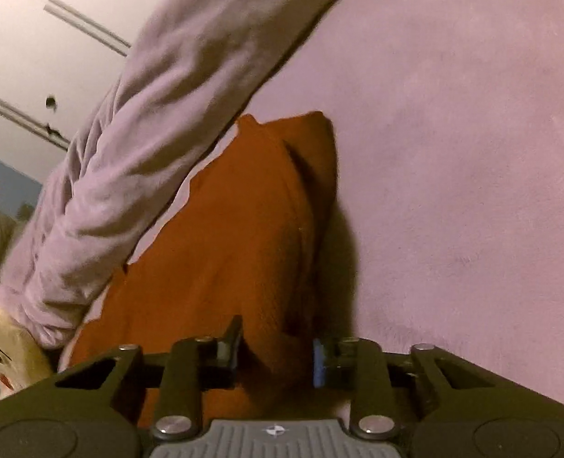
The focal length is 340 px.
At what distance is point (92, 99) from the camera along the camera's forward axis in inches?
70.95

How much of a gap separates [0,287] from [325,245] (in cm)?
93.0

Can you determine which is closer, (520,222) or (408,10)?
(520,222)

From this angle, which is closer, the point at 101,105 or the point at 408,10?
the point at 408,10

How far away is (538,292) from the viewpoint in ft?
0.291

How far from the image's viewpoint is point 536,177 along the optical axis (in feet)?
0.345

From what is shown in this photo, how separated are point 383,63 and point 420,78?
0.136 ft

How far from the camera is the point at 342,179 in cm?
19.4

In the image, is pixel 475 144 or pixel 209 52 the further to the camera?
pixel 209 52

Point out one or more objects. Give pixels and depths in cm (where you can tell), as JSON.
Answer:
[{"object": "orange garment", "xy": [234, 245]}, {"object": "duvet", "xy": [160, 116], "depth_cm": 37.9}]

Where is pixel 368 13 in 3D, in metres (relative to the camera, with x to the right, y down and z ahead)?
(0.076, -0.190, 0.252)

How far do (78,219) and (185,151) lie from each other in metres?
0.221

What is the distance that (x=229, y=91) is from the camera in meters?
0.348

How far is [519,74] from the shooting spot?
4.96 inches

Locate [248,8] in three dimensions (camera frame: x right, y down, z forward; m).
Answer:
(-0.033, -0.229, 0.302)

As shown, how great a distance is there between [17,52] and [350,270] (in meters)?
2.367

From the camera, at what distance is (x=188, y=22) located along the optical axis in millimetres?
325

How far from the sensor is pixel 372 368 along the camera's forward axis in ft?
0.257
